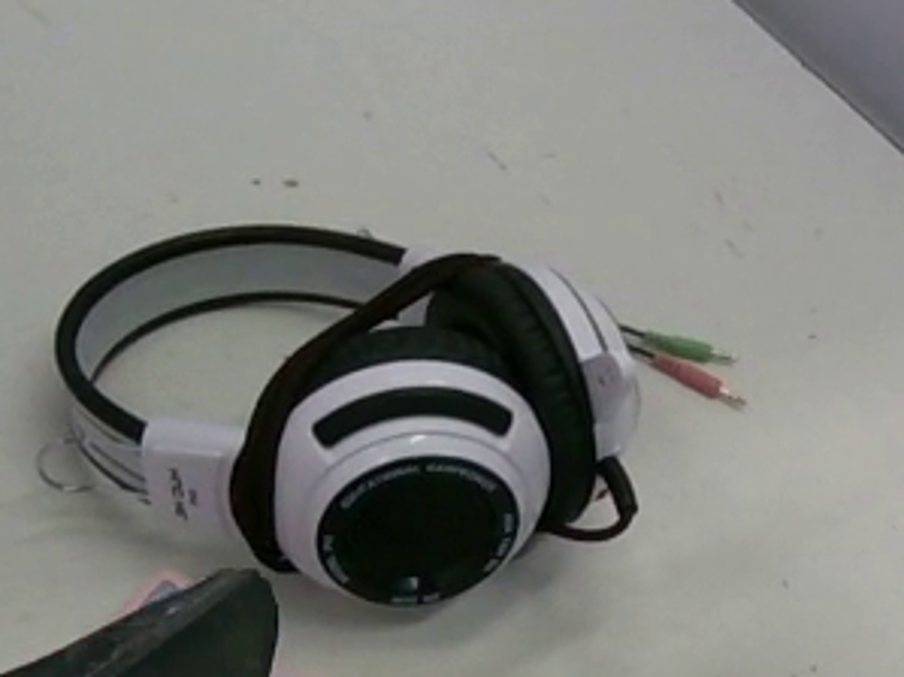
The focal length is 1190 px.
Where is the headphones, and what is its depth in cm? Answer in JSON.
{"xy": [452, 424], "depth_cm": 37.7}
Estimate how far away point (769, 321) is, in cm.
60.5
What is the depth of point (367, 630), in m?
0.42
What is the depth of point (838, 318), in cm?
62.6
